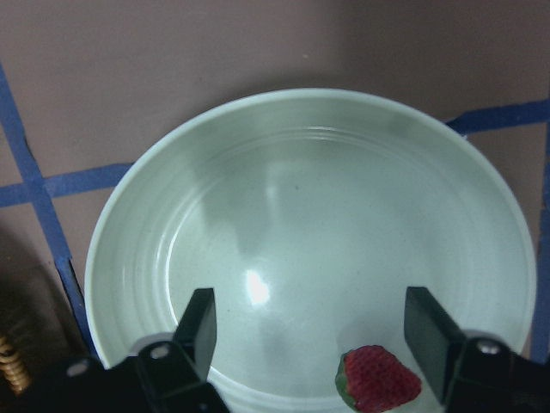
Q: How far is the strawberry in front of your fingers, counting only the gripper's forward direction? Answer in a sentence.
A: In the gripper's forward direction, the gap from the tips to the strawberry measures 2.2 cm.
Q: How far is the plate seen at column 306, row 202 in front of your fingers, counting only the gripper's forward direction? Answer in a sentence.
A: In the gripper's forward direction, the gap from the tips to the plate measures 3.1 cm.
Q: what correction lines the end effector up with the plate? horizontal and vertical
Answer in a sentence.
A: Pointing the fingers straight at the plate calls for a shift of 0.1 cm left and 3.4 cm up.
Q: how much sideways and how much vertical for the gripper to target the strawberry
Answer in a sentence.
A: Centering the claw on the strawberry means moving it 3.2 cm right and 5.1 cm down.
